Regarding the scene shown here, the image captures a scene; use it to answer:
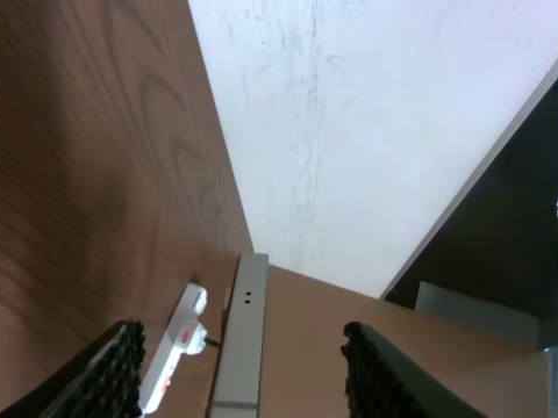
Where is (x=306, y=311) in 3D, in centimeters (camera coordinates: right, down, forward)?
(7.2, 27.9, 103.1)

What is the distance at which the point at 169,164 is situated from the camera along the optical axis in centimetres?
47.0

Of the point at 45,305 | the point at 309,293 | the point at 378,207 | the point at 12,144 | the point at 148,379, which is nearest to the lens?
the point at 12,144

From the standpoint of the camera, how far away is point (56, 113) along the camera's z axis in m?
0.275

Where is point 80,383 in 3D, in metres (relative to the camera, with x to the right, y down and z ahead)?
(-0.035, 0.031, 0.063)

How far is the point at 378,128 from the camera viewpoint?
1.614 ft

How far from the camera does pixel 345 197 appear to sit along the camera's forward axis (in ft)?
2.187

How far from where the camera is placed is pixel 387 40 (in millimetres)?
371

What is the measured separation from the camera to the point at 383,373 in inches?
2.90

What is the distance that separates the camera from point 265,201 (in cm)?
78.1

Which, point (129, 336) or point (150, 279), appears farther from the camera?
point (150, 279)

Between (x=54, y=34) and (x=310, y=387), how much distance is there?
2.982 ft

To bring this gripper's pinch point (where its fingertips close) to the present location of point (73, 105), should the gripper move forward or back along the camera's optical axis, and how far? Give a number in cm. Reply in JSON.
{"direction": "forward", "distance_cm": 19.5}

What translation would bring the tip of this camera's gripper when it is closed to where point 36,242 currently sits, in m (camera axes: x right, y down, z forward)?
(-0.189, -0.007, 0.197)

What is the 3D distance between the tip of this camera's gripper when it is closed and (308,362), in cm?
93.8

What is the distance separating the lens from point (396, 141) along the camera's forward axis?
0.505 metres

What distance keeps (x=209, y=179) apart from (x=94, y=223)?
27.2 cm

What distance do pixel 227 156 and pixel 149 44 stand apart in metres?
0.313

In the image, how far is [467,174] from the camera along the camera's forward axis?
0.523 meters

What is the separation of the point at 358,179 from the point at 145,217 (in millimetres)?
331

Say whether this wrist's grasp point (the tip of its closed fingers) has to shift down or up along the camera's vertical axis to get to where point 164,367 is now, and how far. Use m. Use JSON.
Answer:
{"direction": "down", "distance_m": 0.214}

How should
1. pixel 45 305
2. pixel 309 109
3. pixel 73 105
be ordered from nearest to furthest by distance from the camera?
pixel 73 105 → pixel 45 305 → pixel 309 109

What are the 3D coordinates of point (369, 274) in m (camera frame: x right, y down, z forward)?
(0.216, 0.159, 0.930)

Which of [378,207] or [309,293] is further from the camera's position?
[309,293]

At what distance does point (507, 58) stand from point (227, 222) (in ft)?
1.798

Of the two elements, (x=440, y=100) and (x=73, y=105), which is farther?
(x=440, y=100)

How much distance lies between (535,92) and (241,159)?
43.2 centimetres
